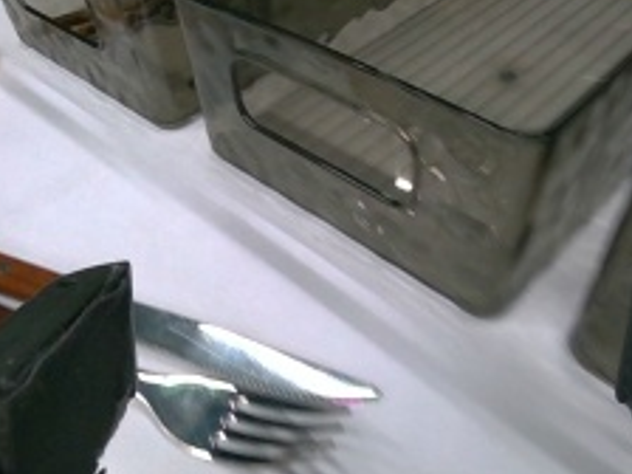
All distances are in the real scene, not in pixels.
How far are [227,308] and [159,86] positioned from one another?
114mm

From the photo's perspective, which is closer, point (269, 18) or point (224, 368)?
point (224, 368)

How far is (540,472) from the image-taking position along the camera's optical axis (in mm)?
168

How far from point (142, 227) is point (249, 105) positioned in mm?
65

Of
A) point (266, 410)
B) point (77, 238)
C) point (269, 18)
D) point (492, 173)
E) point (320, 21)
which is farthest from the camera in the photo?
point (320, 21)

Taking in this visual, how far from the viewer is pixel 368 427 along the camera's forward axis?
181 mm

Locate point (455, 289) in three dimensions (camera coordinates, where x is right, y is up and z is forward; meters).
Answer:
(0.046, -0.017, 0.203)

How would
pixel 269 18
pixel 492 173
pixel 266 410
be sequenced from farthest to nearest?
pixel 269 18 > pixel 266 410 > pixel 492 173

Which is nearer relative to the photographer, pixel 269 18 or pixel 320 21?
pixel 269 18

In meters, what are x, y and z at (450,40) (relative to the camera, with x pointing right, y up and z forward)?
(0.070, 0.103, 0.323)

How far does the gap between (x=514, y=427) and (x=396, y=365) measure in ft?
0.130

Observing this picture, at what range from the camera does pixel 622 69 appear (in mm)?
165

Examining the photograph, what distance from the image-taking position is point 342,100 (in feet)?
0.620

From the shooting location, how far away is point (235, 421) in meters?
0.183

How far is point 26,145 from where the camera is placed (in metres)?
0.292

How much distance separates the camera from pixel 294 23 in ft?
0.980

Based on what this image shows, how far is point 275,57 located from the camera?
0.656 ft

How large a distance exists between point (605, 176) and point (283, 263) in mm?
117

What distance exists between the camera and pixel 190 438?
18.1 centimetres

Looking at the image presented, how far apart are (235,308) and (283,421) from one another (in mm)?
48

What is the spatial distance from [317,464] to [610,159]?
13.8 cm

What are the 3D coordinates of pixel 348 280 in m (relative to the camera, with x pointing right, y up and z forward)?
(0.012, -0.016, 0.220)
